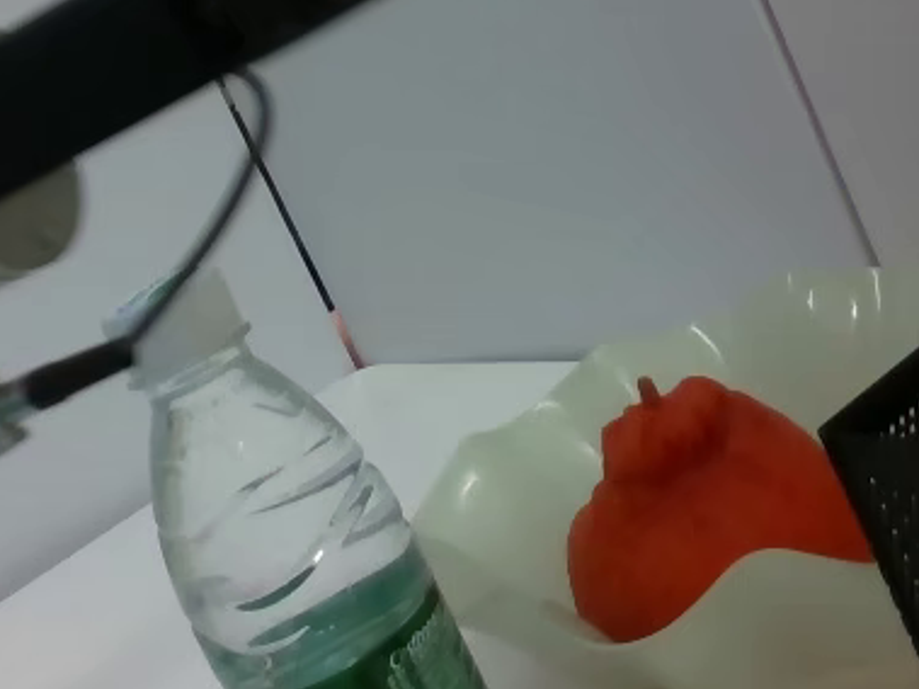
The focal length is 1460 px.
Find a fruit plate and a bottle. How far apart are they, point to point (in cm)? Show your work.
Fruit plate: at (791, 627), depth ~ 35.6 cm
Bottle: at (328, 634), depth ~ 34.7 cm
Gap in the image plane ~ 11.1 cm
Depth gap = 35.6 - 34.7 = 0.9 cm
Distance = sqrt(gap in the image plane**2 + depth gap**2) = sqrt(11.1**2 + 0.9**2) = 11.1 cm
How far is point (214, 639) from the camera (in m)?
0.357
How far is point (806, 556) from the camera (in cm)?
34.8
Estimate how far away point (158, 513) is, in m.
0.362
